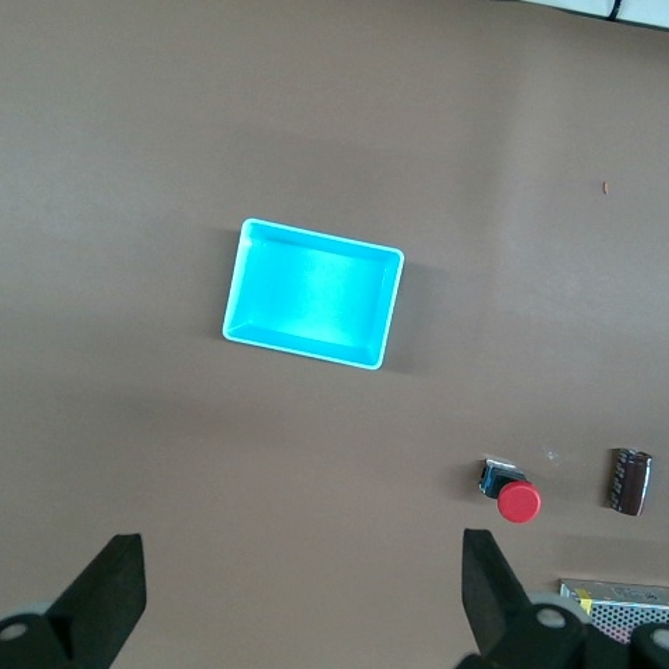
<question>How far in the gripper's pointing direction does the red button lie beyond the fingertips in centimeters?</question>
<answer>31.3 centimeters</answer>
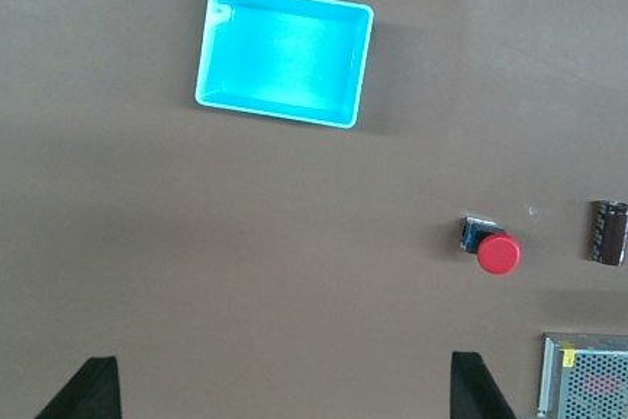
<question>How far in the gripper's pointing direction does the red button lie beyond the fingertips in centimeters?</question>
<answer>34.2 centimeters</answer>
